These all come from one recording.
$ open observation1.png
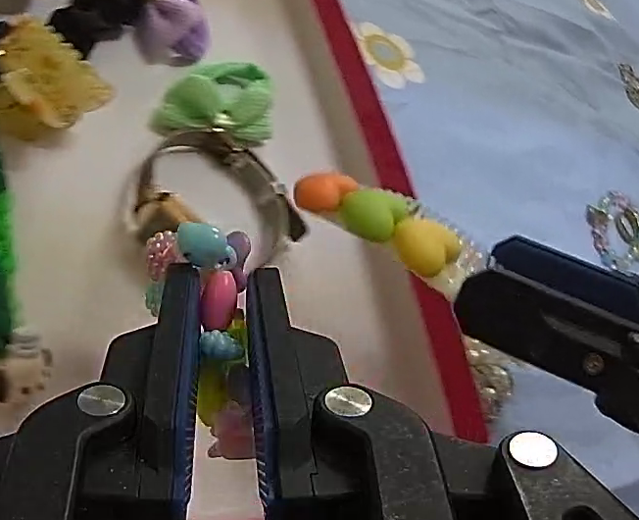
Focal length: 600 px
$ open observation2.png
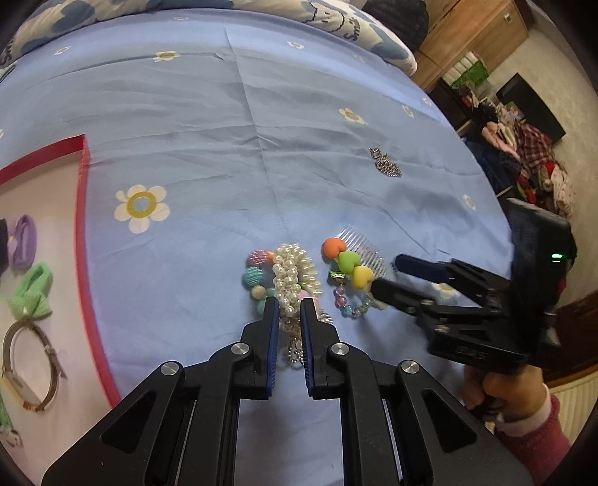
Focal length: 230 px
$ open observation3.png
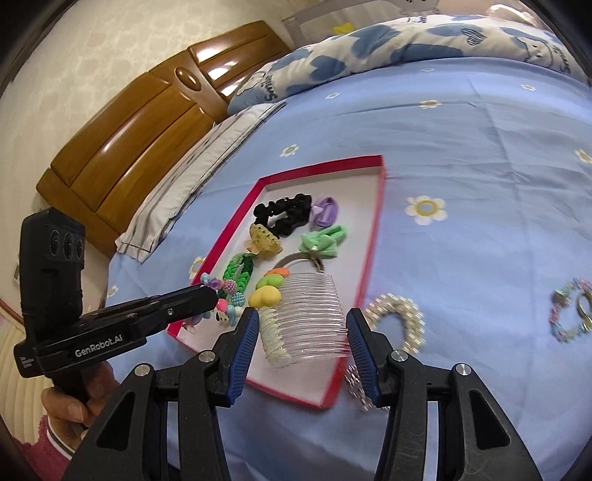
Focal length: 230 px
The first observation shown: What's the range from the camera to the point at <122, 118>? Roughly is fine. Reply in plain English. The point at <122, 118> appears at a camera distance of 21cm.
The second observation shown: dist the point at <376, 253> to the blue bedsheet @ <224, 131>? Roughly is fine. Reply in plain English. The direct distance between the point at <376, 253> and the blue bedsheet @ <224, 131> works out to 20cm.
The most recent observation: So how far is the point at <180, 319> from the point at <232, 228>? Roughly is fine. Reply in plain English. The 3D distance between the point at <180, 319> and the point at <232, 228> comes to 20cm.
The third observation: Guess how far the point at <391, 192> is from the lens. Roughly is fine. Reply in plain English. Relative to the camera, the point at <391, 192> sits at a depth of 25cm.
